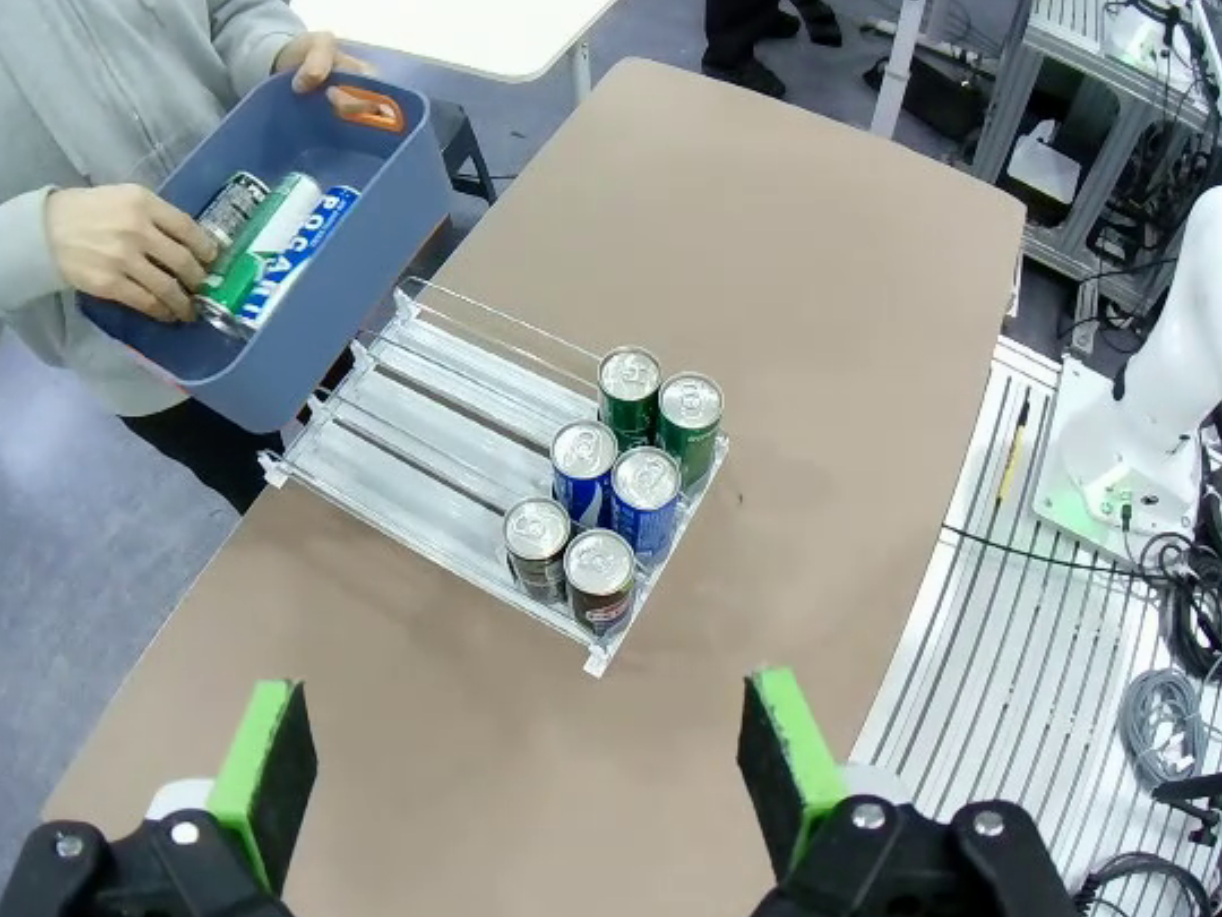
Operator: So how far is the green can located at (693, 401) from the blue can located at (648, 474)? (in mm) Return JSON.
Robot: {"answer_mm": 74}
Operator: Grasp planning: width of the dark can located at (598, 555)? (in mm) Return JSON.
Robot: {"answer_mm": 49}
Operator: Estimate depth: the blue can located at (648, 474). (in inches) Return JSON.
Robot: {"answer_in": 24}
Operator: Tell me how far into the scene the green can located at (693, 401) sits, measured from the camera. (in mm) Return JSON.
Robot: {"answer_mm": 627}
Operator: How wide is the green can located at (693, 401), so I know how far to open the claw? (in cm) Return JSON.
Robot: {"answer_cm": 5}
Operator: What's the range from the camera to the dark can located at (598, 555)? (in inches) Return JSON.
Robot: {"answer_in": 23}
